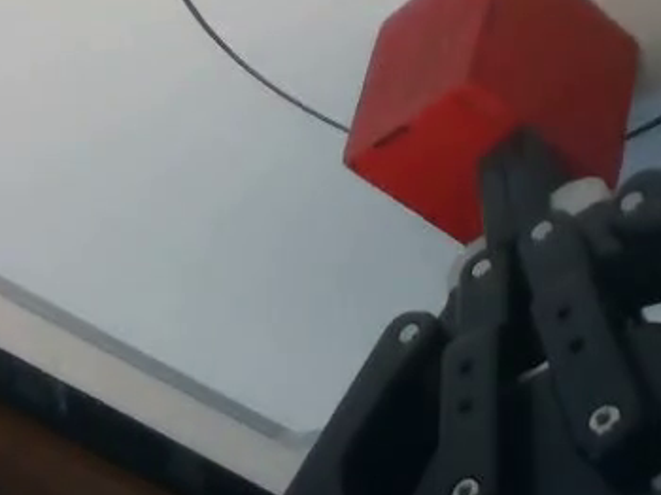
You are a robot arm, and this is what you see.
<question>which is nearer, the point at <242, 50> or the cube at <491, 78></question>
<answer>cube</answer>
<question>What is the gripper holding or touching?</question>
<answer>The gripper appears to be holding a red cube.</answer>
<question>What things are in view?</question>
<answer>red cube, black gripper, thin dark cable, pale surface</answer>
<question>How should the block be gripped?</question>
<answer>by two opposite flat sides, gently but firmly</answer>
